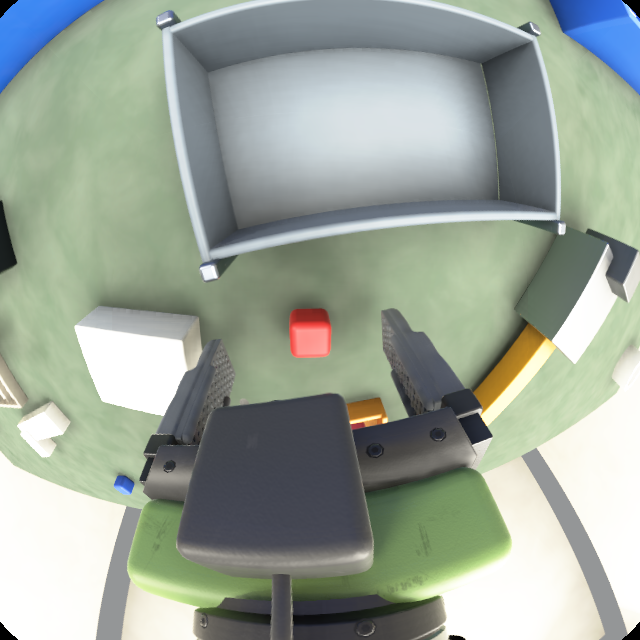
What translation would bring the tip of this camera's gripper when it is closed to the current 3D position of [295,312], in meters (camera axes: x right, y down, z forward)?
(-0.006, -0.019, 0.013)

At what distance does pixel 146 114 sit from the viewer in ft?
0.347

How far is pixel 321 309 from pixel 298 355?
1.33 inches

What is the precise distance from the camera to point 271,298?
0.174 metres

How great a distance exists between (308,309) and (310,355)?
1.19 inches

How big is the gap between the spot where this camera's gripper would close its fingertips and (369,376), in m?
0.081

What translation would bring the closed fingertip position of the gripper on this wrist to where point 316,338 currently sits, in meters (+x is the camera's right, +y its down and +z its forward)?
(0.008, -0.003, 0.003)

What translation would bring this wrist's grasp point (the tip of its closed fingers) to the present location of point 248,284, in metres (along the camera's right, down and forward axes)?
(-0.037, -0.038, 0.011)

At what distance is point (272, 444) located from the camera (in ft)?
0.146

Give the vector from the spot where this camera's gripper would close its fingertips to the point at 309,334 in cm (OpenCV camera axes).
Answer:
(0.3, -0.6, 0.2)

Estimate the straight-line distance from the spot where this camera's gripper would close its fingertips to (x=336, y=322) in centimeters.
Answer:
3.8

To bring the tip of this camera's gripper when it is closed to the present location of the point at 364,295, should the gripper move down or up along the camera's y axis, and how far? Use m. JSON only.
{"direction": "up", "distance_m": 0.031}

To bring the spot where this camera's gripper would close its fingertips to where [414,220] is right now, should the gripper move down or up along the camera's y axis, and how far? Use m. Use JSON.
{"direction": "up", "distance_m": 0.055}

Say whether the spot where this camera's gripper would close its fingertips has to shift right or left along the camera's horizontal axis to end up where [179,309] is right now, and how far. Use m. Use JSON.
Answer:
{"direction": "left", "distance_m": 0.091}

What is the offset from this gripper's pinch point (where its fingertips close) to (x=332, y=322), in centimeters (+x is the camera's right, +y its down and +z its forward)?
(1.9, -1.3, 2.9)

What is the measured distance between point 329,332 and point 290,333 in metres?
0.024

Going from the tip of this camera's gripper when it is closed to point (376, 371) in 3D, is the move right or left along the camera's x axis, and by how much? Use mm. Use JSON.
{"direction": "right", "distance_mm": 56}

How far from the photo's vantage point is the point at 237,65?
0.318 ft

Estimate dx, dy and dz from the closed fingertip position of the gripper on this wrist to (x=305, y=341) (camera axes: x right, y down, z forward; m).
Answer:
(0.001, -0.001, 0.004)

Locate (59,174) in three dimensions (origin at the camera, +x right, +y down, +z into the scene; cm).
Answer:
(-19.8, -11.1, 10.8)
